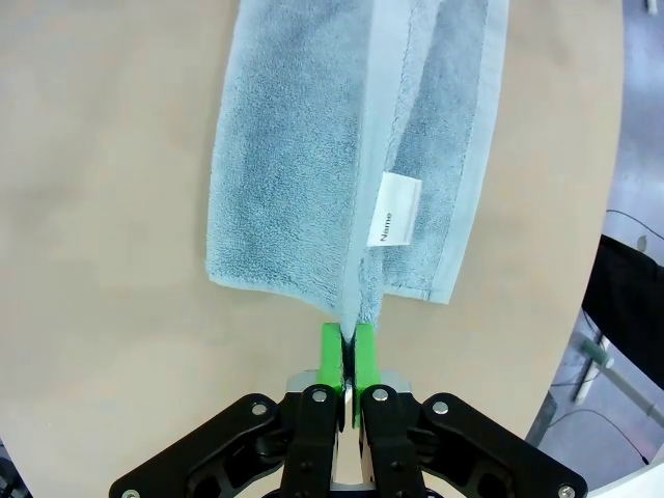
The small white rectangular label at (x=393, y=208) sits 23.2 cm from the camera.
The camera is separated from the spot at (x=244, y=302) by 25.4 cm.
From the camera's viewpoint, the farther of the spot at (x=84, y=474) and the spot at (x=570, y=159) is the spot at (x=84, y=474).
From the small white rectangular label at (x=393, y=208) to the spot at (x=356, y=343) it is 12.2 cm.
